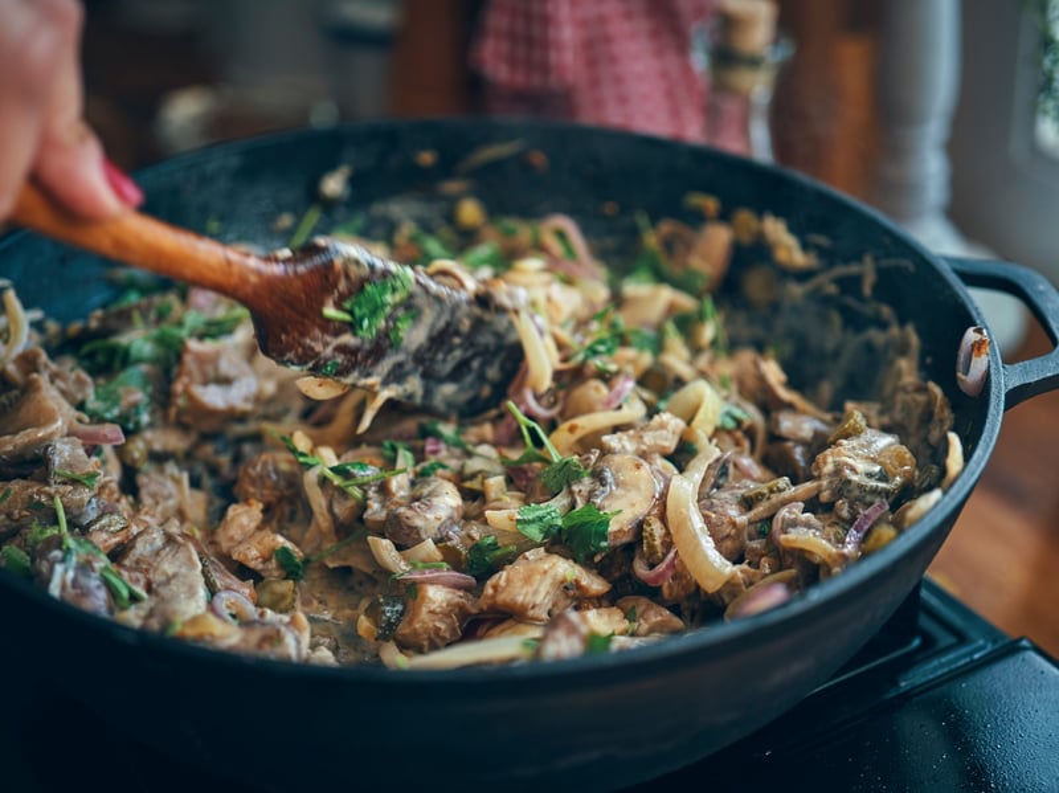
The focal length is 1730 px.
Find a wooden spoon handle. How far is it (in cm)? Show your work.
Pixel: (147, 246)
Opposite edges: (15, 207), (264, 278)
Size in pixels = √((264 − 15)² + (278 − 207)²) = 259 px
Physical size ≈ 7.7 cm
Distance = focal length × physical size / size in pixels = 1730 × 7.7 / 259 = 51.4 cm
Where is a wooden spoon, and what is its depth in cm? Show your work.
Pixel: (322, 307)
Opposite edges: (16, 204), (512, 371)
Size in pixels = √((512 − 16)² + (371 − 204)²) = 523 px
Physical size ≈ 17.1 cm
Distance = focal length × physical size / size in pixels = 1730 × 17.1 / 523 = 56.6 cm
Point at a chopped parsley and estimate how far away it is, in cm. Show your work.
Pixel: (342, 470)
Opposite edges: (279, 438), (401, 473)
Size in pixels = √((401 − 279)² + (473 − 438)²) = 127 px
Physical size ≈ 4.2 cm
Distance = focal length × physical size / size in pixels = 1730 × 4.2 / 127 = 57.2 cm
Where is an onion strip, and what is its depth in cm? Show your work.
Pixel: (695, 526)
Opposite edges: (691, 461), (707, 592)
Size in pixels = √((707 − 691)² + (592 − 461)²) = 132 px
Physical size ≈ 4.0 cm
Distance = focal length × physical size / size in pixels = 1730 × 4.0 / 132 = 52.4 cm
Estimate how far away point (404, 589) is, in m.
0.542
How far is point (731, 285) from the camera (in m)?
0.710
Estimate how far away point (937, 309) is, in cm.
58.7
